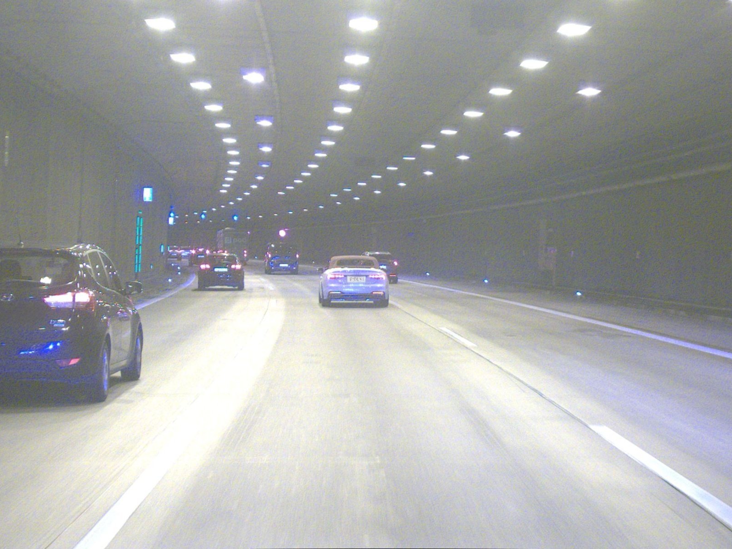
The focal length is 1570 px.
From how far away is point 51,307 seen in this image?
45.7ft

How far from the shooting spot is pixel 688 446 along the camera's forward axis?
40.5 feet

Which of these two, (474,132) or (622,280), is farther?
(622,280)

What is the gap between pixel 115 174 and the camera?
4598 centimetres

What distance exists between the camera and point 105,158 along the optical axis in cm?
4359

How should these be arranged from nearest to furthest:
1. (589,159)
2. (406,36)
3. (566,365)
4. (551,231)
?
(566,365)
(406,36)
(589,159)
(551,231)

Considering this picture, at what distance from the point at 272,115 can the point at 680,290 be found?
12241mm

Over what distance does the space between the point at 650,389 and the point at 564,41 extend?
972cm

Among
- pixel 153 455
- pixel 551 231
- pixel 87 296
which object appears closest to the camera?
pixel 153 455

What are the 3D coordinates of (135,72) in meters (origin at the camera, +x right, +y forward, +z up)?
(-4.89, 33.25, 4.25)

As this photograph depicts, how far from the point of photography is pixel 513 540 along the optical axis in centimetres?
834

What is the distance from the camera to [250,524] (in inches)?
348

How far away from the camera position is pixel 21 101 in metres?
30.9

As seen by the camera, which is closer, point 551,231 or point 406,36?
point 406,36

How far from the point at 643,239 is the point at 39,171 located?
71.2ft

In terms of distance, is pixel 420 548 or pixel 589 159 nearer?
pixel 420 548

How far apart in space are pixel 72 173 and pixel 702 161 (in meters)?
16.5

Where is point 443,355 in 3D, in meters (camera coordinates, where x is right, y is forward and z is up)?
(1.11, 22.67, -1.17)

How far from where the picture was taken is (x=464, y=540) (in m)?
8.37

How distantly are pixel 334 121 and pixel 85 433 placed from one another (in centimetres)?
3119

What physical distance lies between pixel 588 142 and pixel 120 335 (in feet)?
111

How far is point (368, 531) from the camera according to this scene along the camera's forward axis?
28.1 feet

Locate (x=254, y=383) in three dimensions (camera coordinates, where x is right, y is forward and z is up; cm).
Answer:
(-128, 1798, -124)
